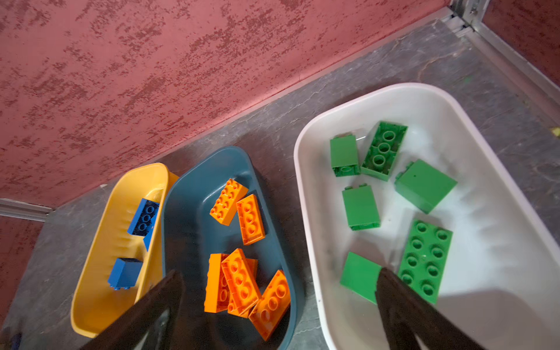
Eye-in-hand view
What's the horizontal offset of the teal tub at (193, 170) from the tool tip in this view, in centimetres? -> left by 12.6 centimeters
whats the distance to the white tub at (302, 170) from the gripper fingers
Give it in centimetres. -> ~15.0 centimeters
Along the approach direction, how far is the teal tub at (193, 170) past the fingertips, in centimetres? -> ~21.5 centimeters
